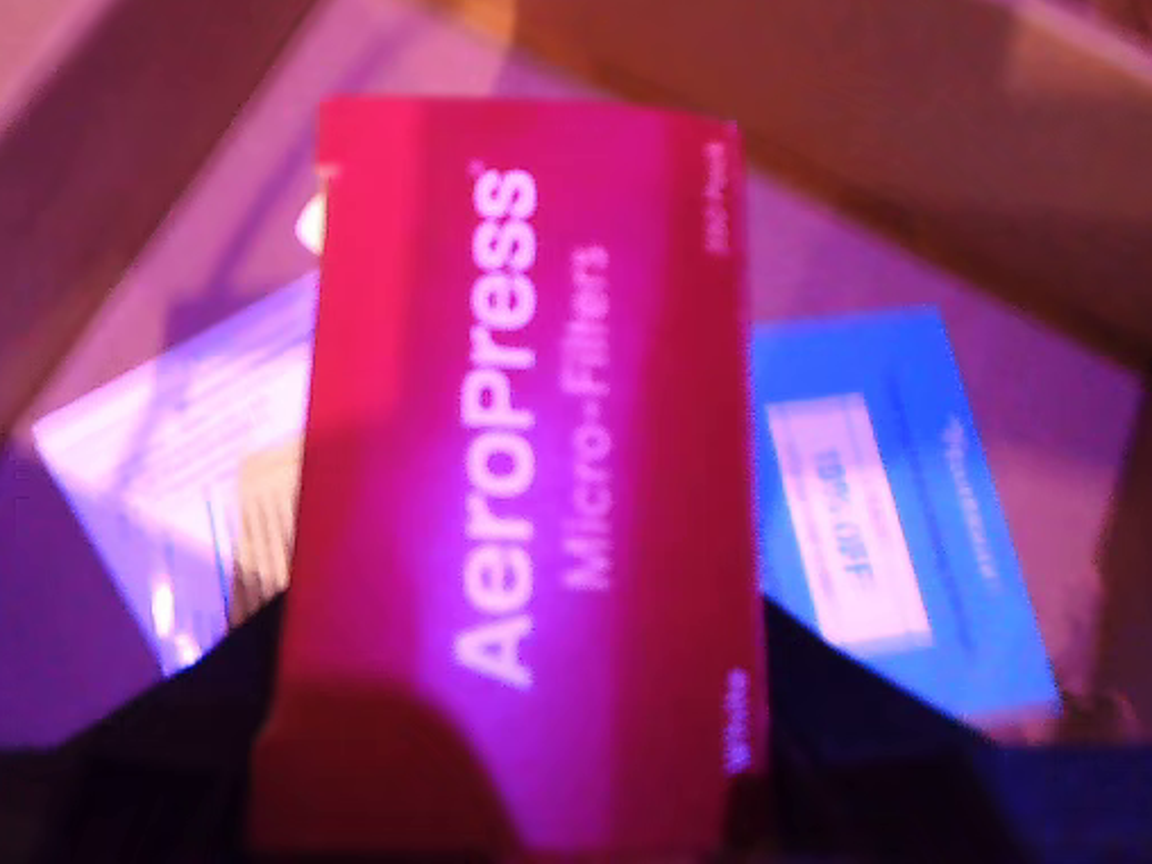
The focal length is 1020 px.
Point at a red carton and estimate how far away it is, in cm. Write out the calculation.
Location: (522, 649)
Opposite edges: (302, 476), (749, 476)
Size in the image = 749 − 302 = 447 px
Real size ≈ 3.4 cm
Distance from the camera = focal length × real size / size in the image = 1020 × 3.4 / 447 = 7.8 cm
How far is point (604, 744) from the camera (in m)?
0.072
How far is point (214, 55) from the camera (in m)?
0.185
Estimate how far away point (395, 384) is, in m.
0.079
